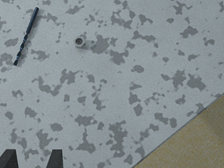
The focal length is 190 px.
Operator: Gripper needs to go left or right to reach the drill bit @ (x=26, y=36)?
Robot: left
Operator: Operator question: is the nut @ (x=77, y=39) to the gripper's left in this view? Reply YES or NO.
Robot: NO
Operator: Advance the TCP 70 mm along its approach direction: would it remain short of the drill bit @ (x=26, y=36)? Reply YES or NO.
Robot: YES
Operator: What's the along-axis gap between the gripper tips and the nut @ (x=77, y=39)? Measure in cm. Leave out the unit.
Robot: 9.3
